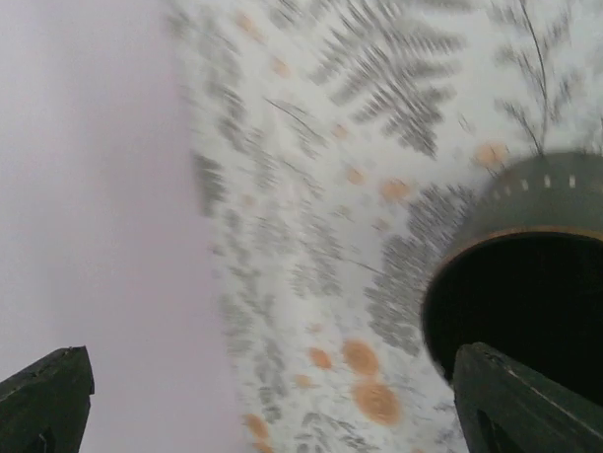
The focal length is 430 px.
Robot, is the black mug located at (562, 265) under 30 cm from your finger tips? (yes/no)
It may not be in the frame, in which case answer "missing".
Yes

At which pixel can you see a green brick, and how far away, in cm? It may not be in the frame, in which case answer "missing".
missing

